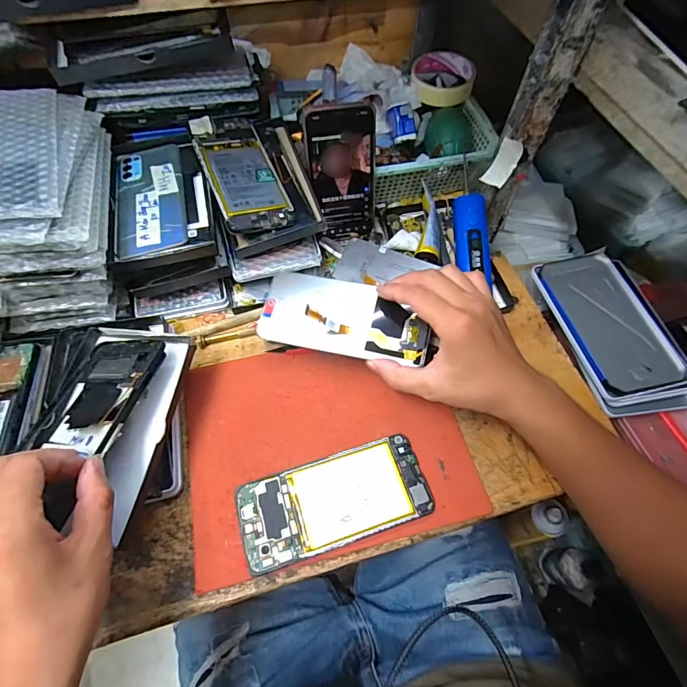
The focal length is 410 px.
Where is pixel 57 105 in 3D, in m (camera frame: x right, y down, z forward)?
(-0.268, -0.223, 0.383)

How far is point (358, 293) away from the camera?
0.397m

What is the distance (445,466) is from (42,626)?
30.2 centimetres

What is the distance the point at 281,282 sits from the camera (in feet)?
1.329

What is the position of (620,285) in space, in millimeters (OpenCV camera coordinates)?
(331, -69, 487)

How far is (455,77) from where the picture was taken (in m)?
0.560

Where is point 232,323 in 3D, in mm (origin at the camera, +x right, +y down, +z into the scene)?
(-121, -22, 445)

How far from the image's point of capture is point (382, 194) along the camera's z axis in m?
0.522

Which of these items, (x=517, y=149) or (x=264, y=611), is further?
(x=264, y=611)

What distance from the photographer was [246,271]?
0.433 metres

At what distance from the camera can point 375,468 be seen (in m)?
0.372

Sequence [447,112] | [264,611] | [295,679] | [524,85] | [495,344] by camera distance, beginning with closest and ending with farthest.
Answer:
[495,344] < [524,85] < [295,679] < [264,611] < [447,112]

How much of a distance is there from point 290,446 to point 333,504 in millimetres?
67

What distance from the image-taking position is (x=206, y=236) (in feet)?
1.337

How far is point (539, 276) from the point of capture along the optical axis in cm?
49.6

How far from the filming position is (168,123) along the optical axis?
18.49 inches

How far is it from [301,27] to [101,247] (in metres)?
0.352

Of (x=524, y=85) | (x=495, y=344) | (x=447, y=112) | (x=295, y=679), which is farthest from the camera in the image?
(x=447, y=112)

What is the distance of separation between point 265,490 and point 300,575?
73mm

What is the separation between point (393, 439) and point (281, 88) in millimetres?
471

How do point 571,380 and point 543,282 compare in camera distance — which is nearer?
point 571,380

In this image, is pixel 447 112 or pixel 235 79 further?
pixel 447 112

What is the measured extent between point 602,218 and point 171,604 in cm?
79.8
